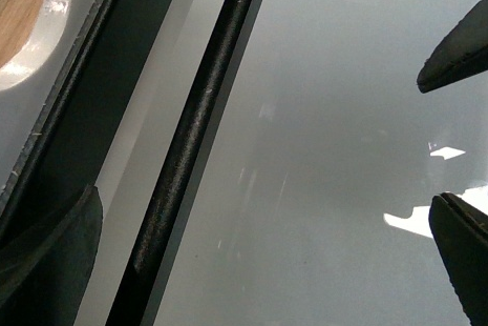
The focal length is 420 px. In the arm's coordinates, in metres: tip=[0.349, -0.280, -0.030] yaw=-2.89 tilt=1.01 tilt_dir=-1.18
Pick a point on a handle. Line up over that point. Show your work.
Handle: at (202, 123)
Where the gripper would land: (289, 276)
Error right in the image: about -0.011 m
Error up in the image: about 0.016 m
Image right, in the arm's axes = (cos(yaw), sin(yaw)) = (cos(-2.89), sin(-2.89)) = (-0.969, -0.249)
Image up, in the arm's axes = (-sin(yaw), cos(yaw)) = (0.249, -0.969)
Move = error right * image right + error up * image up = -0.011 * (-0.969, -0.249) + 0.016 * (0.249, -0.969) = (0.015, -0.013) m
Goal = tip + move = (0.349, -0.280) + (0.015, -0.013) = (0.364, -0.293) m
Distance to move = sqrt(0.015^2 + (-0.013)^2) = 0.01985 m
Lined up already (within 0.02 m)? 0.01985 < 0.02, so yes
